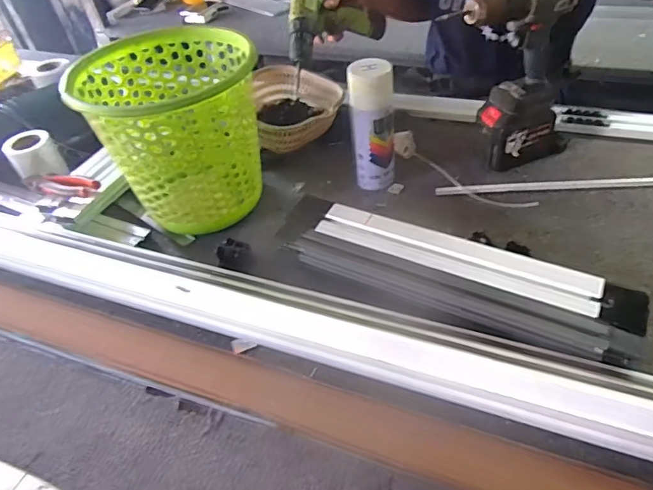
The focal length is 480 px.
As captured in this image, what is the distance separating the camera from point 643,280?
605mm

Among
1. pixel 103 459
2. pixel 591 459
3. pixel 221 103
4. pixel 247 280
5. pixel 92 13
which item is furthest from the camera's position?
pixel 92 13

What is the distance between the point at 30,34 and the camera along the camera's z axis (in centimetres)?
210.5

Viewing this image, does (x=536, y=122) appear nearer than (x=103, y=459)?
No

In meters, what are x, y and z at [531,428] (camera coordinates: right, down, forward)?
(0.214, 0.189, 0.506)

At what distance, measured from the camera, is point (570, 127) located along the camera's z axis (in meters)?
0.834

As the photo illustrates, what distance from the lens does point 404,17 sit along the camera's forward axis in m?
0.984

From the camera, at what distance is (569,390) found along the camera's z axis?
0.497 m

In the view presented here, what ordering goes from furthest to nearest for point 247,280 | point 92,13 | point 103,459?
point 92,13 → point 247,280 → point 103,459

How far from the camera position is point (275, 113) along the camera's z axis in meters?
0.945

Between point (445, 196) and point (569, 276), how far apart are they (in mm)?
260

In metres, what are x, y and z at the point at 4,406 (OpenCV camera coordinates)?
(-0.361, 0.179, 0.580)

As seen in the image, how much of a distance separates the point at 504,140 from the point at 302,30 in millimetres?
391

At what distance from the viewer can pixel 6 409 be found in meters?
0.578

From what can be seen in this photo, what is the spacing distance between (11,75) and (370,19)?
2.836ft

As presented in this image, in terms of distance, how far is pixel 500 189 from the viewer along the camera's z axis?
75.2cm

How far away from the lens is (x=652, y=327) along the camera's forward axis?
0.561m

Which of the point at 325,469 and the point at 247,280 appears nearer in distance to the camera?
the point at 325,469

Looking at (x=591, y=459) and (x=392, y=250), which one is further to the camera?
(x=392, y=250)

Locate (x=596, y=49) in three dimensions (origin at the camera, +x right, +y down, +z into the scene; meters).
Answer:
(0.729, -0.531, 1.233)

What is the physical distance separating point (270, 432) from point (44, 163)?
609 mm

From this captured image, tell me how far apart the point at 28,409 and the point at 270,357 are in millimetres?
274

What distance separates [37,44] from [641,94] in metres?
2.334
